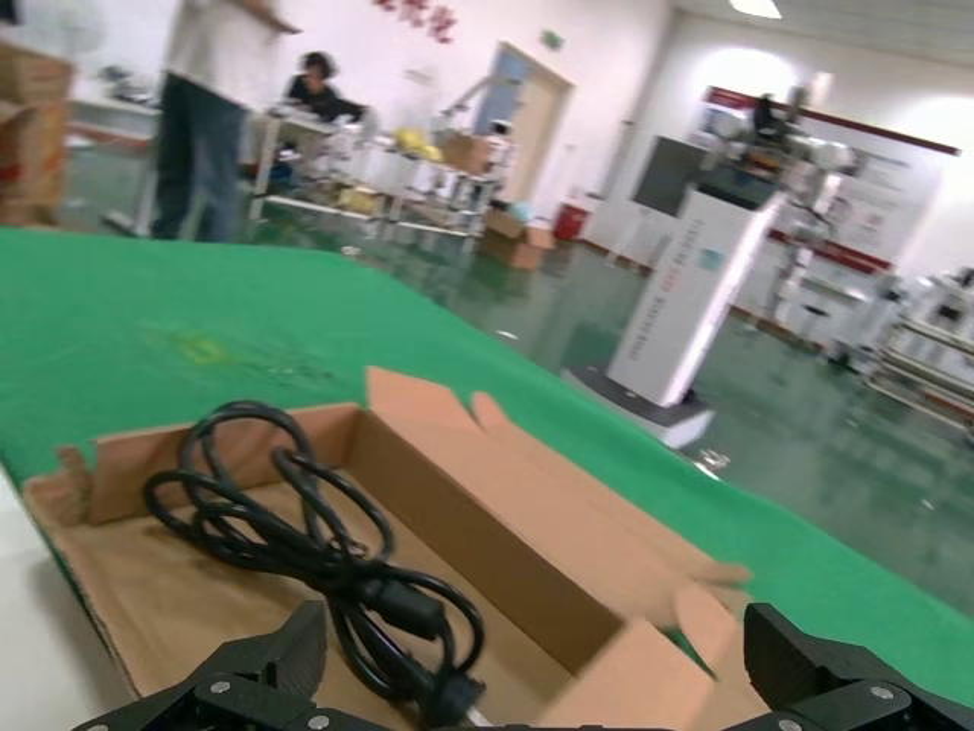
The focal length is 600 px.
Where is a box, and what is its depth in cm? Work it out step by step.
Position in the image: (519, 244)
Endpoints: (486, 230), (543, 255)
Size in the image = √((543 - 486)² + (255 - 230)²) = 62 px
Actual size ≈ 60.1 cm
Depth = focal length · actual size / size in the image = 600 · 60.1 / 62 = 581.6 cm
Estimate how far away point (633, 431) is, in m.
0.718
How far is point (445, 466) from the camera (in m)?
0.403
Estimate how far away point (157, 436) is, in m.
0.320
